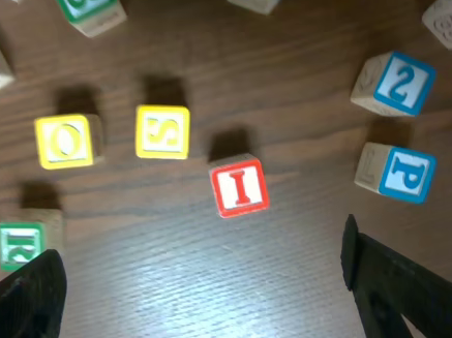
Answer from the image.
- If this photo were mirrored top-to-bottom, would the cube at (396,79) appear on the left or right of the yellow block at (163,120)?
- right
- If this photo were mirrored horizontally, on which side of the gripper would the cube at (396,79) appear, left or right?
- left
